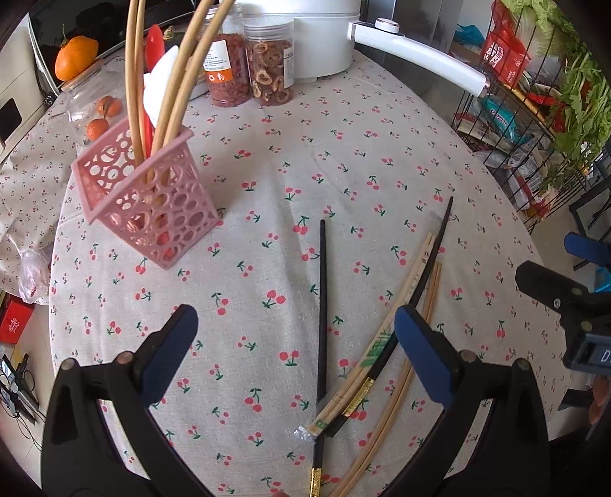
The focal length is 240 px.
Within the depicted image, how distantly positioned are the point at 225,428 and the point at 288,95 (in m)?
0.359

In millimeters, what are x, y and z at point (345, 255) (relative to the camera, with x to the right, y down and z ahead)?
(40, 12, 183)

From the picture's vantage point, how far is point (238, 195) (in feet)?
0.686

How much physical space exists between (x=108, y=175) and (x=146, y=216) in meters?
0.071

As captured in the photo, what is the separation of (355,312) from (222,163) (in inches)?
7.44

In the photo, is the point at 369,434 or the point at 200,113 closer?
the point at 369,434

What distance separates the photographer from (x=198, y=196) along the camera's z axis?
15.5 cm

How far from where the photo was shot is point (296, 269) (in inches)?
7.00

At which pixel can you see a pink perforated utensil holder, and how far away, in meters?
[149, 207], 0.122 meters

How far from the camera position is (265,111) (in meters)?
0.266

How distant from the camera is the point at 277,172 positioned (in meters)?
0.221

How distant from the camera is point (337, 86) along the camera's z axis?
298 millimetres

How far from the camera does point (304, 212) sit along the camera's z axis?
0.659ft

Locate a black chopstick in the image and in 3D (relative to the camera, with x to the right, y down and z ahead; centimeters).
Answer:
(323, 306), at (2.0, 4.7, 16.3)

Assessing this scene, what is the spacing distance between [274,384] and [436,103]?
127.2 centimetres

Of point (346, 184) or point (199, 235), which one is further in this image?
point (346, 184)

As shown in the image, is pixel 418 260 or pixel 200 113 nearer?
pixel 418 260

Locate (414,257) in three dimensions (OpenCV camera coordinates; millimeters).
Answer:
(101, 14, 182)

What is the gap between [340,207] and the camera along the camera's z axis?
0.203 m
